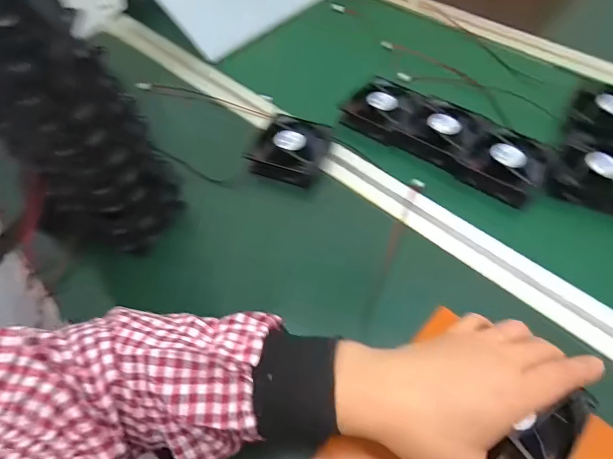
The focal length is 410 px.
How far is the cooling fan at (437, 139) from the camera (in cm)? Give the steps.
Opposite edges: (410, 115), (472, 145)
Real size ~ 7.9 cm
Size in the image = sqrt((472 - 410)**2 + (145 - 115)**2) = 69 px
Depth = focal length * real size / size in the image = 410 * 7.9 / 69 = 46.9 cm
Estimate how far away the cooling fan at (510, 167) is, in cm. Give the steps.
Opposite edges: (471, 147), (543, 183)
Real size ~ 8.5 cm
Size in the image = sqrt((543 - 471)**2 + (183 - 147)**2) = 80 px
Depth = focal length * real size / size in the image = 410 * 8.5 / 80 = 43.6 cm
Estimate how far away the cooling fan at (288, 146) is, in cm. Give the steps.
Opposite edges: (249, 150), (320, 172)
Real size ~ 8.5 cm
Size in the image = sqrt((320 - 249)**2 + (172 - 150)**2) = 74 px
Depth = focal length * real size / size in the image = 410 * 8.5 / 74 = 47.1 cm
